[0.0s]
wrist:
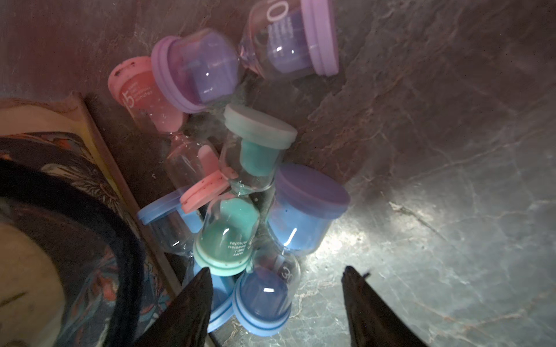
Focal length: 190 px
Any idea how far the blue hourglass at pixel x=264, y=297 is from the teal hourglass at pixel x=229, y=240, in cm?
4.2 centimeters.
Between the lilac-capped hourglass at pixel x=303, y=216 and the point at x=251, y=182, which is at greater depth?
The point at x=251, y=182.
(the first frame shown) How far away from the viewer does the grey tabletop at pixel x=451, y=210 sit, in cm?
10.9 centimeters.
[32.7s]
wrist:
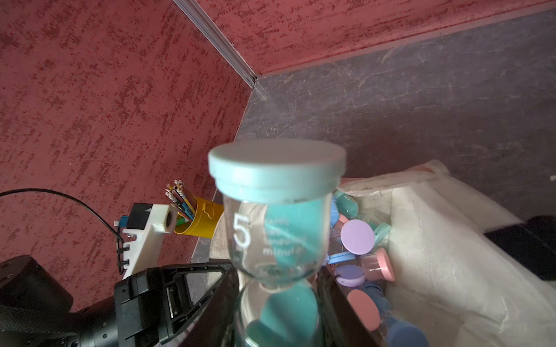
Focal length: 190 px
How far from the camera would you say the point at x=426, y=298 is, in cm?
25.9 centimeters.
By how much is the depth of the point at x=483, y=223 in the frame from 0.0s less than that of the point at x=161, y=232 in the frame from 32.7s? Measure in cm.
13.9 centimeters.
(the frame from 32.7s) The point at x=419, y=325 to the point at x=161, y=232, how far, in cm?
35.2 centimeters.
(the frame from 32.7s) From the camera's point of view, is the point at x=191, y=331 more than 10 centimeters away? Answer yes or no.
No.
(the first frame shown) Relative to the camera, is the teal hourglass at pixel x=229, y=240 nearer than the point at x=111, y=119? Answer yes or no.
Yes.
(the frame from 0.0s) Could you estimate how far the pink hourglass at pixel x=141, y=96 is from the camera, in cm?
13.0 centimeters.
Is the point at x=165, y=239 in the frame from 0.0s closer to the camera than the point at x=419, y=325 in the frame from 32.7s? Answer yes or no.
Yes.
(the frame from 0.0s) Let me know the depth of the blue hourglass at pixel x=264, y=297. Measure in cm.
12.9 centimeters.
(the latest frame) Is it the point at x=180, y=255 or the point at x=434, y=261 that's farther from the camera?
The point at x=180, y=255.
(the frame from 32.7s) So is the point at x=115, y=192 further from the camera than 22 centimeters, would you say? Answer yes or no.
Yes.
